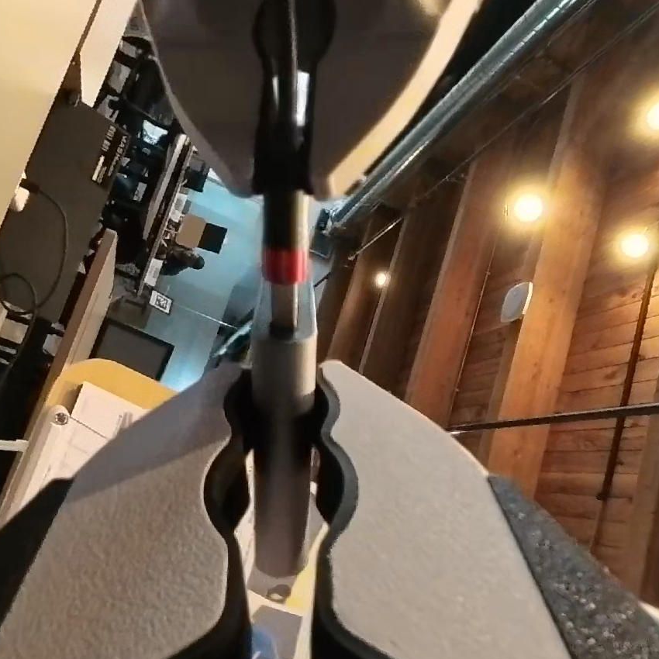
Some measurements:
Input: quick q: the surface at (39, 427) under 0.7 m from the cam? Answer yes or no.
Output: Yes.
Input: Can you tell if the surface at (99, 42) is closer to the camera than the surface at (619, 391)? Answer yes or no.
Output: Yes.
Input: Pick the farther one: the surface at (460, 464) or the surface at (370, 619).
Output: The surface at (460, 464).
